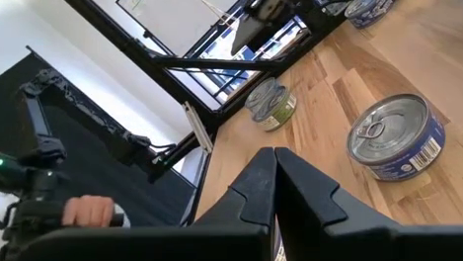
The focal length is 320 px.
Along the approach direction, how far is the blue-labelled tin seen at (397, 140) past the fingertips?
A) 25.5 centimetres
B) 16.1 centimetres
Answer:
B) 16.1 centimetres
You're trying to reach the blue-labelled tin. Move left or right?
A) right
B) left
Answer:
A) right
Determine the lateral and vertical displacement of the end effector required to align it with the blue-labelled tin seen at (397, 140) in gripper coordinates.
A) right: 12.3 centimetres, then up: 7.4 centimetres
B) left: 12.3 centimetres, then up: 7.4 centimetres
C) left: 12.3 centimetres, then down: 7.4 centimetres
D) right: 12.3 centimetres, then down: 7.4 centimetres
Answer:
D) right: 12.3 centimetres, then down: 7.4 centimetres
